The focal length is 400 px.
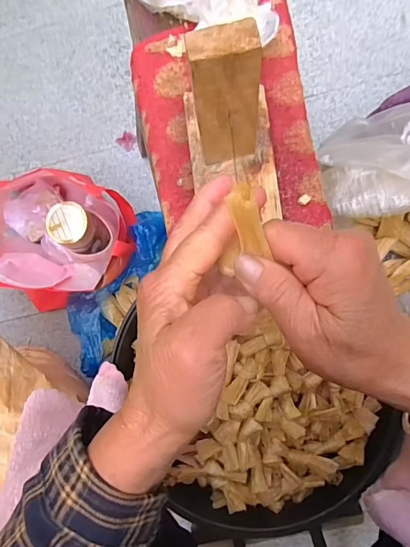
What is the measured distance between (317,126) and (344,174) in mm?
421

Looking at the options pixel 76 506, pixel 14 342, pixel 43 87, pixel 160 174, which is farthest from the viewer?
pixel 43 87

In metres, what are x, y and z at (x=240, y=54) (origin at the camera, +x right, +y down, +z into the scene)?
(0.020, -0.123, 0.254)

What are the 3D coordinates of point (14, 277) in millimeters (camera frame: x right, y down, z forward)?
(-317, 15, 661)

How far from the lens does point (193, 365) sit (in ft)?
0.57

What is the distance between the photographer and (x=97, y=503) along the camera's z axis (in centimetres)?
20.3

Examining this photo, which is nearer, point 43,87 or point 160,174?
point 160,174

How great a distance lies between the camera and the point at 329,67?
86.0cm

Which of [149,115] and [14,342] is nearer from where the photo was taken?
[149,115]

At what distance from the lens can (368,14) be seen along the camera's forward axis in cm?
86.4

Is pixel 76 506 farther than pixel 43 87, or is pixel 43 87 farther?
pixel 43 87

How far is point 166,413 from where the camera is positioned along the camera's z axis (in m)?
0.18

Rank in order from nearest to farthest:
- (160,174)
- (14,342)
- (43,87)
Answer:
(160,174)
(14,342)
(43,87)

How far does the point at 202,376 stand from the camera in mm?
175

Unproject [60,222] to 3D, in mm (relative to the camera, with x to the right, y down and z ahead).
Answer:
(-231, -72, 648)

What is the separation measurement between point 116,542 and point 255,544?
0.62m

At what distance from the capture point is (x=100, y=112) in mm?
881

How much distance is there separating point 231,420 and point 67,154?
691mm

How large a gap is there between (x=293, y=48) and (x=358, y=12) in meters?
0.60

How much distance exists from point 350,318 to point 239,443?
281 millimetres

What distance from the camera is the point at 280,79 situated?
39.0 centimetres

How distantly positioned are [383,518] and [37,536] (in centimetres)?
27.1

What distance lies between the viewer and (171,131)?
15.45 inches
